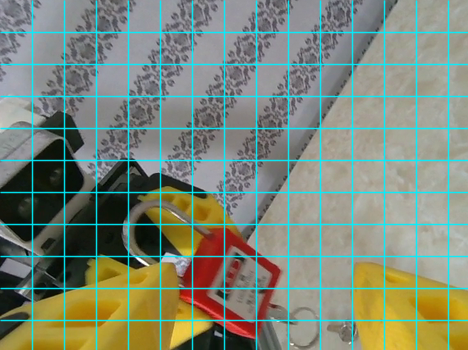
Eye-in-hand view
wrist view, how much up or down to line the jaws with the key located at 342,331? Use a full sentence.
Seen from the wrist camera, the key located at 342,331 sits off the gripper axis vertically, at 28.8 cm down.
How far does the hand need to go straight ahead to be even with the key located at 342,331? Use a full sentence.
The forward offset of the key located at 342,331 from the gripper's fingertips along the approach axis is 18.9 cm.
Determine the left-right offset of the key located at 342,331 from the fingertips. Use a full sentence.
The lateral move that lines the hand up with the key located at 342,331 is 9.7 cm to the right.
